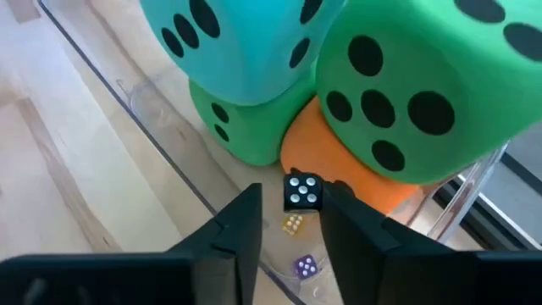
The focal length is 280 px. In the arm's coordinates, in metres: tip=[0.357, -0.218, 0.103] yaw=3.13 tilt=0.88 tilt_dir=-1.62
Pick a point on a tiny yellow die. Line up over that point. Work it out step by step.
Tiny yellow die: at (293, 224)
Spot straight below the gripper: (295, 199)
Error right in the image ~ 0.015 m
Error up in the image ~ 0.020 m, after correcting for the viewing angle (in raw pixels, the point is below the landing spot)
Image right, in the arm's axes = (cos(yaw), sin(yaw)) = (cos(3.13), sin(3.13)) = (-1.000, 0.012)
Image up, in the arm's axes = (-sin(yaw), cos(yaw)) = (-0.012, -1.000)
Move = error right * image right + error up * image up = 0.015 * (-1.000, 0.012) + 0.020 * (-0.012, -1.000) = (-0.015, -0.020) m
New position = tip + move = (0.357, -0.218) + (-0.015, -0.020) = (0.342, -0.238) m
Distance to move = sqrt((-0.015)**2 + (-0.020)**2) = 0.025 m
Already lined up (within 0.02 m)? 0.025 >= 0.02, so no
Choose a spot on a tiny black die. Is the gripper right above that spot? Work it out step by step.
Tiny black die: at (301, 191)
Spot straight below the gripper: (295, 199)
Error right in the image ~ 0.002 m
Error up in the image ~ 0.002 m
Image right, in the arm's axes = (cos(yaw), sin(yaw)) = (cos(3.13), sin(3.13)) = (-1.000, 0.012)
Image up, in the arm's axes = (-sin(yaw), cos(yaw)) = (-0.012, -1.000)
Move = error right * image right + error up * image up = 0.002 * (-1.000, 0.012) + 0.002 * (-0.012, -1.000) = (-0.002, -0.002) m
New position = tip + move = (0.357, -0.218) + (-0.002, -0.002) = (0.355, -0.220) m
Distance to move = sqrt((-0.002)**2 + (-0.002)**2) = 0.003 m
Lined up (within 0.02 m)? 0.003 < 0.02, so yes
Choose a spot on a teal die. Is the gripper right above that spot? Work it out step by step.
Teal die: at (246, 42)
Spot straight below the gripper: (295, 199)
Error right in the image ~ -0.022 m
Error up in the image ~ 0.053 m
Image right, in the arm's axes = (cos(yaw), sin(yaw)) = (cos(3.13), sin(3.13)) = (-1.000, 0.012)
Image up, in the arm's axes = (-sin(yaw), cos(yaw)) = (-0.012, -1.000)
Move = error right * image right + error up * image up = -0.022 * (-1.000, 0.012) + 0.053 * (-0.012, -1.000) = (0.021, -0.053) m
New position = tip + move = (0.357, -0.218) + (0.021, -0.053) = (0.378, -0.271) m
Distance to move = sqrt(0.021**2 + (-0.053)**2) = 0.057 m
Lined up (within 0.02 m)? 0.057 >= 0.02, so no
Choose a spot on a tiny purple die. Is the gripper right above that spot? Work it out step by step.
Tiny purple die: at (306, 266)
Spot straight below the gripper: (295, 199)
Error right in the image ~ 0.023 m
Error up in the image ~ -0.011 m
Image right, in the arm's axes = (cos(yaw), sin(yaw)) = (cos(3.13), sin(3.13)) = (-1.000, 0.012)
Image up, in the arm's axes = (-sin(yaw), cos(yaw)) = (-0.012, -1.000)
Move = error right * image right + error up * image up = 0.023 * (-1.000, 0.012) + (-0.011) * (-0.012, -1.000) = (-0.023, 0.011) m
New position = tip + move = (0.357, -0.218) + (-0.023, 0.011) = (0.334, -0.207) m
Distance to move = sqrt((-0.023)**2 + 0.011**2) = 0.025 m
Lined up (within 0.02 m)? 0.025 >= 0.02, so no
